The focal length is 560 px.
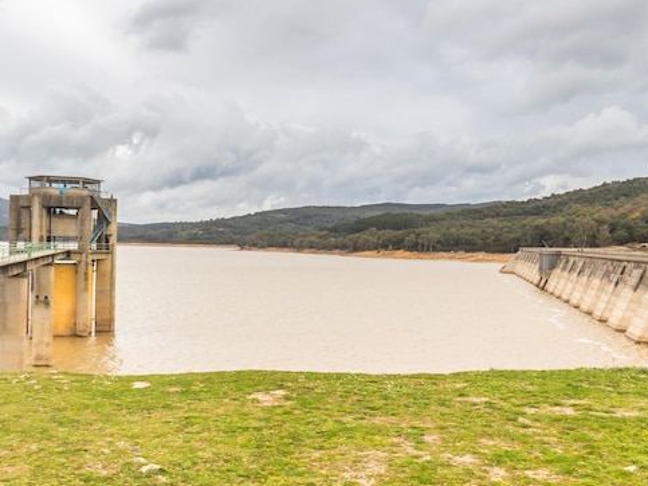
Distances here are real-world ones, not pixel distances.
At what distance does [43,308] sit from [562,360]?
27723 mm

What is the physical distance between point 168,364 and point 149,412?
15754 mm

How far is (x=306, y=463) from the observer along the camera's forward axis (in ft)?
30.4

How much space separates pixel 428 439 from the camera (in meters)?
10.6

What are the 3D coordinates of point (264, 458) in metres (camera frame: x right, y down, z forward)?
(-0.98, 3.59, 9.46)

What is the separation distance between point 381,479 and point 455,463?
144 centimetres

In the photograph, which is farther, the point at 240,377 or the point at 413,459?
the point at 240,377

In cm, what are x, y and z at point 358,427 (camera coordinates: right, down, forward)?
(70, 371, 1136)

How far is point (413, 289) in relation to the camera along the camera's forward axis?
76.0 metres

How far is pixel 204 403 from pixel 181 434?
2527mm

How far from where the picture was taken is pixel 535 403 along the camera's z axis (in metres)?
13.4

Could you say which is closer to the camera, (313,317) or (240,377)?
(240,377)

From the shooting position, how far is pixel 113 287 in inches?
1529

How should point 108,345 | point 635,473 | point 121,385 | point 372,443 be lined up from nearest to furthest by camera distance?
point 635,473
point 372,443
point 121,385
point 108,345

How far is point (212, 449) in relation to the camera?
32.6 feet

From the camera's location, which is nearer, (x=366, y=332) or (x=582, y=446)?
(x=582, y=446)

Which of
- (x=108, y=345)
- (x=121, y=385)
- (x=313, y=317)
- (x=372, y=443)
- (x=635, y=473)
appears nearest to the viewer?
(x=635, y=473)

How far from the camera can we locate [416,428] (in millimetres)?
11298

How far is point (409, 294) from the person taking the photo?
6811 cm

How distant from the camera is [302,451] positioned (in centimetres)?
985

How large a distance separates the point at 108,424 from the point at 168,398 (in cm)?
251

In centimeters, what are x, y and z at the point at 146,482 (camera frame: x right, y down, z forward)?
(-261, 353, 840)

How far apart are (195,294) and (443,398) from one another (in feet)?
174
